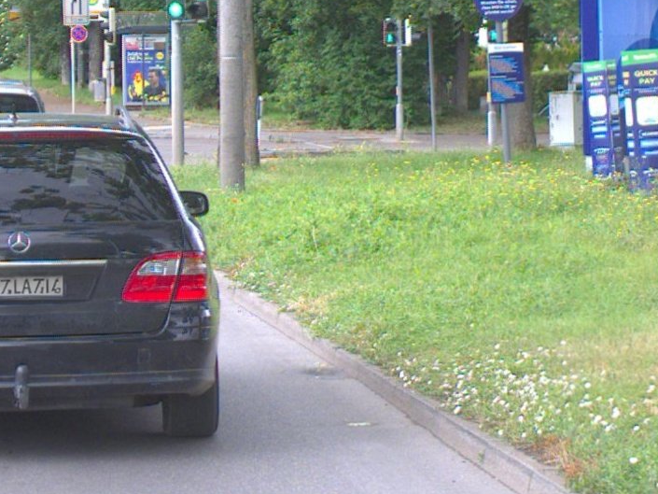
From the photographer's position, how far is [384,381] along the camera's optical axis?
55.9 ft

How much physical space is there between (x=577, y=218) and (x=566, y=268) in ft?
10.4

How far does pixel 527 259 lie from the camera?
21512 mm

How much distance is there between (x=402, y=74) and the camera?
75.9 meters

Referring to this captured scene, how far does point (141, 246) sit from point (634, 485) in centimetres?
260

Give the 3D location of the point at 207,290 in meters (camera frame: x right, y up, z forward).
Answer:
(-0.49, -0.18, 13.03)

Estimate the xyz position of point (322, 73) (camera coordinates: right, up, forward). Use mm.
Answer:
(-149, 4142, 76972)

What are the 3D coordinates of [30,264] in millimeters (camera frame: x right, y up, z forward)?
(-1207, -72, 12897)

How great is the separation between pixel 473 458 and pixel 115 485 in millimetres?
1650

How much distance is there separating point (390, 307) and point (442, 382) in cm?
338

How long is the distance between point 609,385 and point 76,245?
2.51 metres

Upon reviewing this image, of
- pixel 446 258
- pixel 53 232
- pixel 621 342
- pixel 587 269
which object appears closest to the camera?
pixel 53 232

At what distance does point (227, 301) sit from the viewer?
13081 millimetres

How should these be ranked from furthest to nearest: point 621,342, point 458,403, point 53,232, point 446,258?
point 446,258 → point 621,342 → point 458,403 → point 53,232

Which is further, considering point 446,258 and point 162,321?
point 446,258

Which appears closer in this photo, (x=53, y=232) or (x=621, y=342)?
(x=53, y=232)

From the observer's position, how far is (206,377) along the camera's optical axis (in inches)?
512

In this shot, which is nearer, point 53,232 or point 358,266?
point 53,232

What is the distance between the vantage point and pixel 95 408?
1292 cm

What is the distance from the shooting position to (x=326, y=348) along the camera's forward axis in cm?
1947

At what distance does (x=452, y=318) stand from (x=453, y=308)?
1.85 feet

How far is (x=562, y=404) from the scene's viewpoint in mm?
13809

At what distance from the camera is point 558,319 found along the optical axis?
17.9 meters
